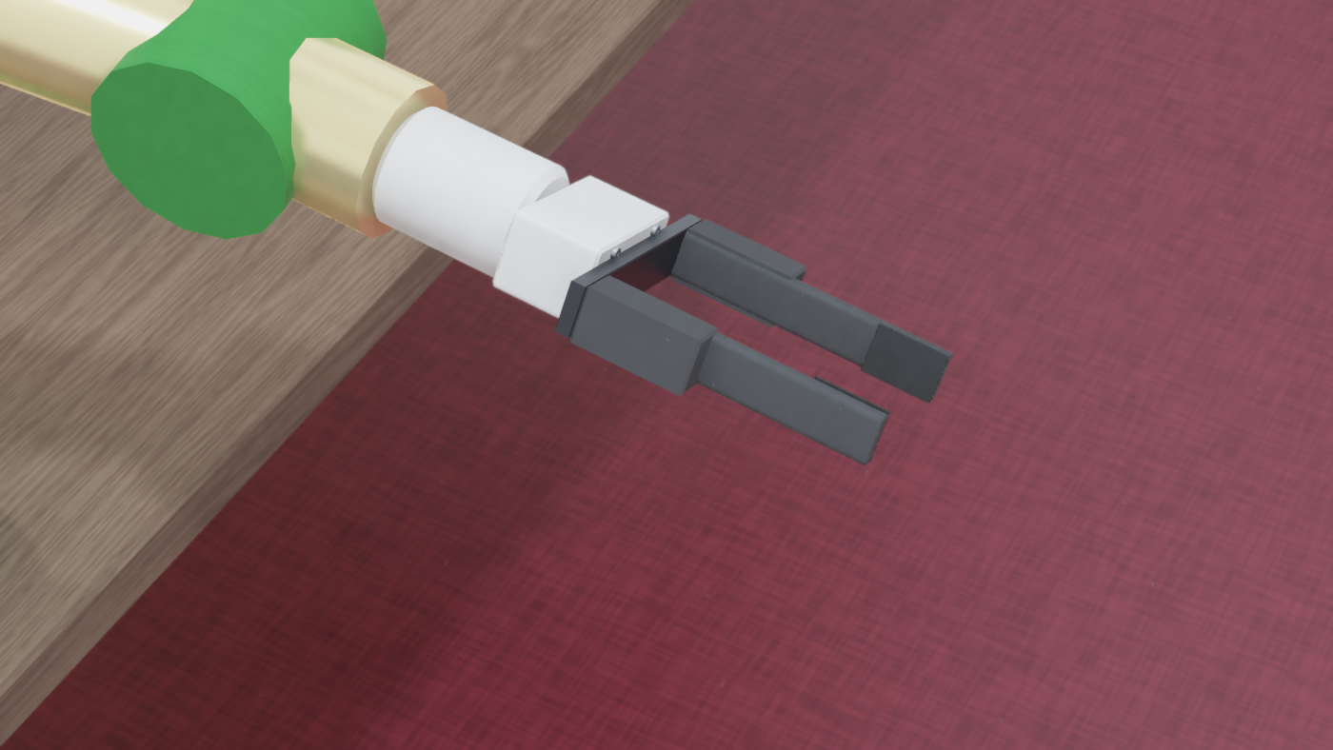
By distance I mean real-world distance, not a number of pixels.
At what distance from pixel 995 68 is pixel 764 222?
1.132 feet

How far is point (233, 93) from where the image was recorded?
0.792 metres

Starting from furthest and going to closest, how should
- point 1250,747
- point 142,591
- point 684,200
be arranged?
point 684,200 > point 1250,747 > point 142,591

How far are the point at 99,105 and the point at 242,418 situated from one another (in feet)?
1.056

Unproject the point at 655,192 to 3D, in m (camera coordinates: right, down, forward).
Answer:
(-0.011, -0.179, 2.274)

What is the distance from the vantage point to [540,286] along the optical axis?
0.786m

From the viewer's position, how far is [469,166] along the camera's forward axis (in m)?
0.801

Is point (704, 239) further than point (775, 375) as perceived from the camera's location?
Yes

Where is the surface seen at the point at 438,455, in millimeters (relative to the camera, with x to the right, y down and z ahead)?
(-199, 70, 2027)

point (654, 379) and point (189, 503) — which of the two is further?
point (189, 503)

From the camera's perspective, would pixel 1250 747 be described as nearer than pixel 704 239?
No

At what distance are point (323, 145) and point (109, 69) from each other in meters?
0.081

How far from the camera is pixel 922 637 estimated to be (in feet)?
6.164

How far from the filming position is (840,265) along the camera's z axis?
2.197 m

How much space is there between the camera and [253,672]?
73.22 inches

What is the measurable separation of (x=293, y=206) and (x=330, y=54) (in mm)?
417

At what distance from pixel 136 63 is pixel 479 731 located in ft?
3.575

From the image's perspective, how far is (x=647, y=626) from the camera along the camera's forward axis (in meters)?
1.889

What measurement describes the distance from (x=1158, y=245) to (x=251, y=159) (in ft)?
5.028

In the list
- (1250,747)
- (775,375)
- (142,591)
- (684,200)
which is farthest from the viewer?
(684,200)

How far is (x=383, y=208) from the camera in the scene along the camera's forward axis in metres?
0.814

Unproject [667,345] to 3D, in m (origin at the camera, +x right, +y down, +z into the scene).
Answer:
(0.000, -0.010, 0.750)

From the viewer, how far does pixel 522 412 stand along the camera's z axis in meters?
2.063
